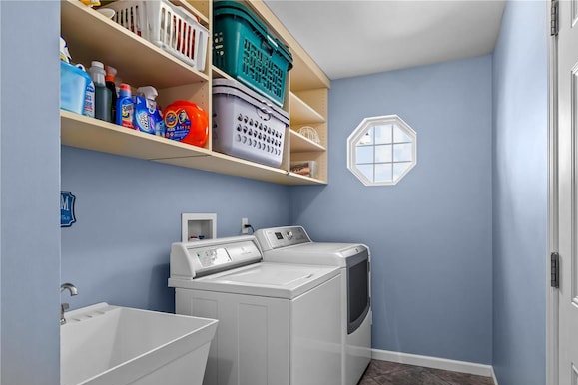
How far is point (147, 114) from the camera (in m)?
1.33
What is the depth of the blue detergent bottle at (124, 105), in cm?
123.3
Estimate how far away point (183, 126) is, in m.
1.46
